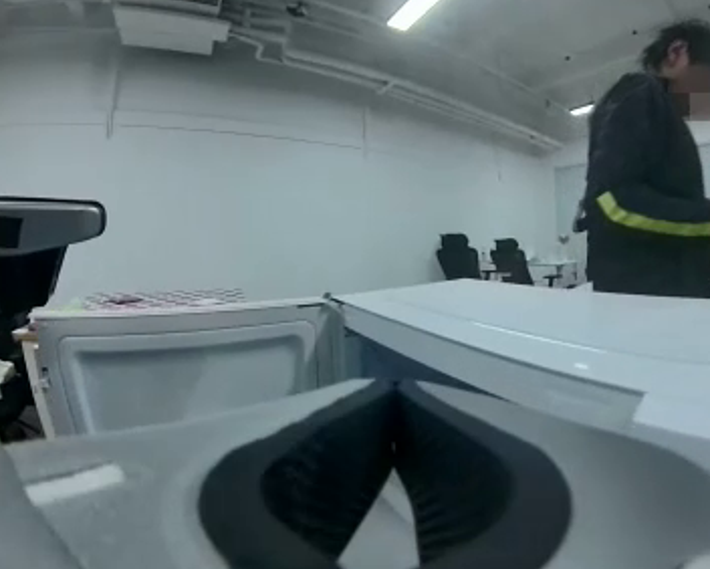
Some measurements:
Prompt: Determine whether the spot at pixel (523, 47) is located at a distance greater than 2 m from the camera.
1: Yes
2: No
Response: 1

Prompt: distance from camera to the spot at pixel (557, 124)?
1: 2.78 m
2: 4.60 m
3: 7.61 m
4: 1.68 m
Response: 2

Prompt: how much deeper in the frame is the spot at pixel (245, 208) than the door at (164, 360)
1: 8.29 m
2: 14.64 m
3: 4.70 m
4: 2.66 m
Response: 4

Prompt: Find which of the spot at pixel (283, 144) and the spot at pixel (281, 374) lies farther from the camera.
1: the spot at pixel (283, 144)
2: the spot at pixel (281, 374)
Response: 1

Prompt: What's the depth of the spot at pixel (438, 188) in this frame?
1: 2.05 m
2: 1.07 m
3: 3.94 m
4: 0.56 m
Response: 3

